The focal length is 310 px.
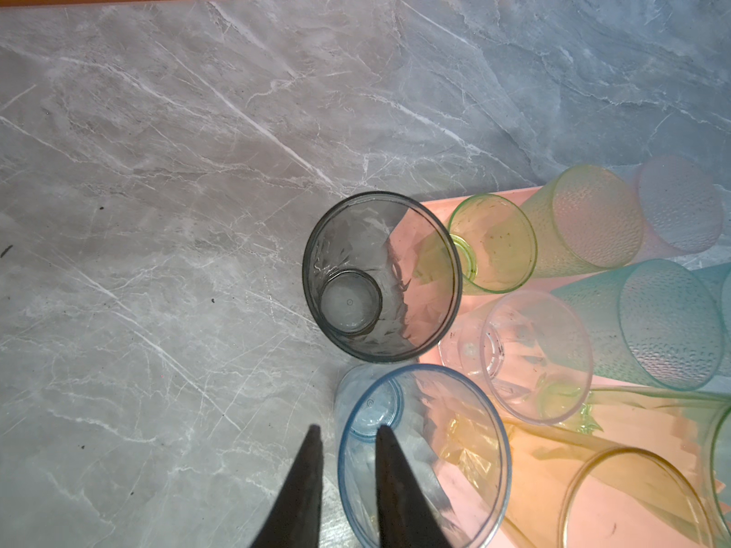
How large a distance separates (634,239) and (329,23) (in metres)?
0.357

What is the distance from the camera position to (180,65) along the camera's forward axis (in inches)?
11.84

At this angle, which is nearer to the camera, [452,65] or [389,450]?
[389,450]

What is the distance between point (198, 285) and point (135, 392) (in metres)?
0.093

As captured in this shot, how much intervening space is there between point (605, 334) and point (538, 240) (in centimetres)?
7.3

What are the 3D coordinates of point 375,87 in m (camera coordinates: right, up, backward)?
(0.010, 0.193, -0.339)

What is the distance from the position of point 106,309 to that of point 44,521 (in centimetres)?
14.8

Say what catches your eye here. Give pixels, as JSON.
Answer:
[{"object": "dark grey glass", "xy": [381, 278]}, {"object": "pale blue glass", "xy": [423, 455]}]

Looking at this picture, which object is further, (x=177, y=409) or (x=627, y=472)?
(x=177, y=409)

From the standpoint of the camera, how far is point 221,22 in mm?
318

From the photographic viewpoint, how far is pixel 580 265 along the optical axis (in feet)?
0.743

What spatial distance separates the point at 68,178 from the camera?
26.3 cm

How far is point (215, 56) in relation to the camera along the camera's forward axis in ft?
1.015

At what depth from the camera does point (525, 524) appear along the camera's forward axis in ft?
0.560

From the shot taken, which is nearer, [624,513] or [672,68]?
[624,513]

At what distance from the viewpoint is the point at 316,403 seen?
26.9cm

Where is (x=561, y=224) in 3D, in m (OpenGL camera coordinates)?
(0.139, 0.033, -0.227)

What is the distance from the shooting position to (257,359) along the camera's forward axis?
266 mm
